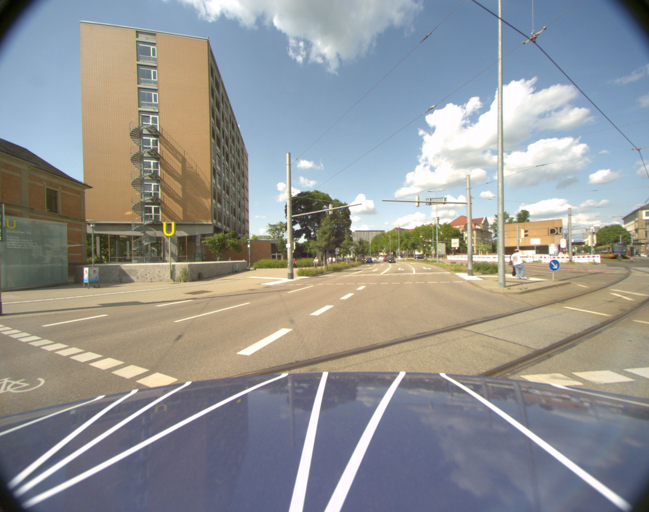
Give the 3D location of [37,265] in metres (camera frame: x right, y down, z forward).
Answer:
(-17.65, 0.43, 13.97)

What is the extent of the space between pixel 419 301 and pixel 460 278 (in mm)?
9366

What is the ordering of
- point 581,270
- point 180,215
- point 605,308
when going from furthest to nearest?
point 180,215 → point 581,270 → point 605,308

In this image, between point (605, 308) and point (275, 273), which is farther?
point (275, 273)

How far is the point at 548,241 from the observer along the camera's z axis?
42.9 m

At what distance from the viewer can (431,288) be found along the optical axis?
38.9ft

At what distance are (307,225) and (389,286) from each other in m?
52.8

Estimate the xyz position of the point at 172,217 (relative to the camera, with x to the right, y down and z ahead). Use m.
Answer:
(-24.64, -6.55, 36.67)

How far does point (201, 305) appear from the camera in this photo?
950 centimetres

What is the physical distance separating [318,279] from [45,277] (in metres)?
18.0

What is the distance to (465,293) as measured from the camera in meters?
9.99

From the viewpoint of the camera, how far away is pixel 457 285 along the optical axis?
1267 centimetres

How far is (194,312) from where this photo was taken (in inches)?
319

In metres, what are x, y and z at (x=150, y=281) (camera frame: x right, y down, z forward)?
(-12.81, 1.66, 16.67)

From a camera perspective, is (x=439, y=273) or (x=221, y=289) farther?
(x=439, y=273)

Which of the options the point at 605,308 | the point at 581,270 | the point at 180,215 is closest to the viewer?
the point at 605,308

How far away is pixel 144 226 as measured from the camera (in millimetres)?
34208

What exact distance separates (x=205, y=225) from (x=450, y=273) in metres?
36.4

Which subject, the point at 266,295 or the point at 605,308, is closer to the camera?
the point at 605,308

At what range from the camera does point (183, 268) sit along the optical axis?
16719 millimetres

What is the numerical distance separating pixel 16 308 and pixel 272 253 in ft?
117

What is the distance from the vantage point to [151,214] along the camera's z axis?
34043mm

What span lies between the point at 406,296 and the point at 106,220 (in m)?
45.5
